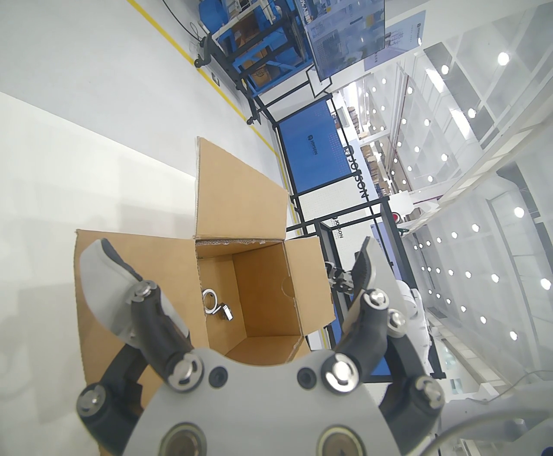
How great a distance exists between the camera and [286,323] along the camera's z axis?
0.494 meters

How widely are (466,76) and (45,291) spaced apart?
484.6 centimetres

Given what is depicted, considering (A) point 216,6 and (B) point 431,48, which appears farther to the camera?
(B) point 431,48

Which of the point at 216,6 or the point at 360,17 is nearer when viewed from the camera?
the point at 360,17

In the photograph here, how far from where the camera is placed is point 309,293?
20.55 inches

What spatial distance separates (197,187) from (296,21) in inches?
102.78

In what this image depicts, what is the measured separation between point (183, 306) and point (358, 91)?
522.7 centimetres

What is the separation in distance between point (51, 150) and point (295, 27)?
2616mm

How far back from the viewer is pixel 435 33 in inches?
99.69

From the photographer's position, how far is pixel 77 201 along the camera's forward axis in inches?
10.82

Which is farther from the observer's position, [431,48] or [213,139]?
[431,48]

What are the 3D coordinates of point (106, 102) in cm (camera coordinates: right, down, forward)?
(-80.9, -66.1, 100.2)

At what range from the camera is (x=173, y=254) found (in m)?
0.201

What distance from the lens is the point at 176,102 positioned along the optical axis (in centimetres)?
150.5

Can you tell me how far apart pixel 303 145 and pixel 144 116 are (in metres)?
2.773

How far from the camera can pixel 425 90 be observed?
11.472ft

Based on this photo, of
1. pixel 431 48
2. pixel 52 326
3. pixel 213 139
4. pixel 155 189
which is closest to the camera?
pixel 52 326

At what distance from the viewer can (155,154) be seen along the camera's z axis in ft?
3.997

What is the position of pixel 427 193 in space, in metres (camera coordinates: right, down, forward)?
(3.349, -0.780, 4.127)

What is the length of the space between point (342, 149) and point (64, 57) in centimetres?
322.8

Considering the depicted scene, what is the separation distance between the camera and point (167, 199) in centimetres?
42.1

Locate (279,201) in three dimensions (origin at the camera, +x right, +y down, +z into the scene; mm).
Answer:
(35, -68, 477)

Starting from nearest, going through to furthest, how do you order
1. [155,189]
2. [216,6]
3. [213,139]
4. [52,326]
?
[52,326], [155,189], [213,139], [216,6]
